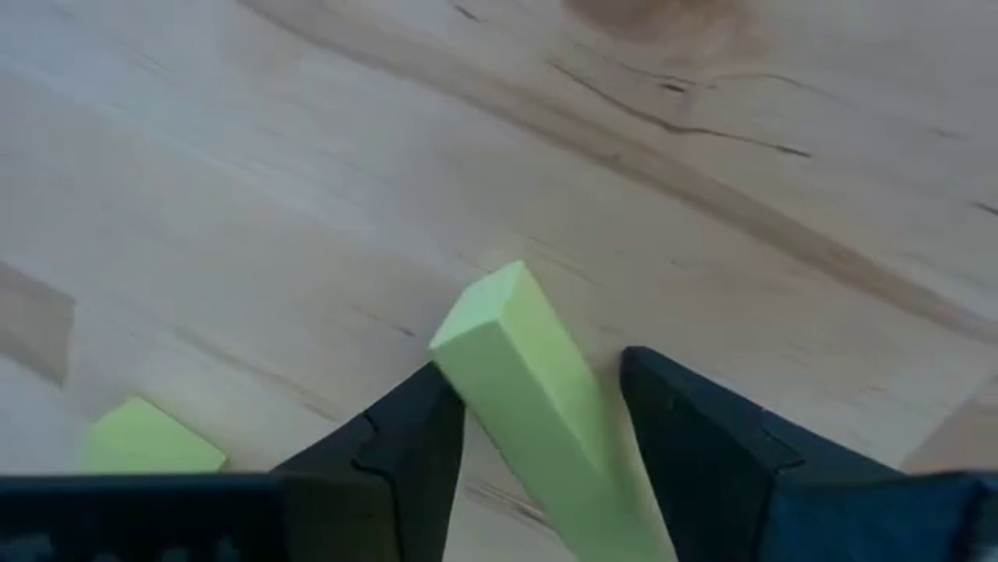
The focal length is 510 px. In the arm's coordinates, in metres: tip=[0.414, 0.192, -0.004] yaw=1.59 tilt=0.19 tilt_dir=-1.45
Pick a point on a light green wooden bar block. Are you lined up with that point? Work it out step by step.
Light green wooden bar block: pixel (537, 397)
Spot straight below the gripper: (558, 367)
Gap right in the picture: about -0.002 m
Gap up in the picture: about 0.007 m, ignoring height (the point only appears below the landing spot because of the viewpoint)
Picture right, in the arm's axes = (cos(yaw), sin(yaw)) = (cos(1.59), sin(1.59)) = (-0.019, 1.000)
Picture up, in the arm's axes = (-sin(yaw), cos(yaw)) = (-1.000, -0.019)
Move = gap right * picture right + gap up * picture up = -0.002 * (-0.019, 1.000) + 0.007 * (-1.000, -0.019) = (-0.007, -0.002) m
Goal = tip + move = (0.414, 0.192) + (-0.007, -0.002) = (0.407, 0.190) m
Length of the move = sqrt((-0.007)^2 + (-0.002)^2) = 0.007 m
Lined up (within 0.02 m)? 0.007 < 0.02, so yes
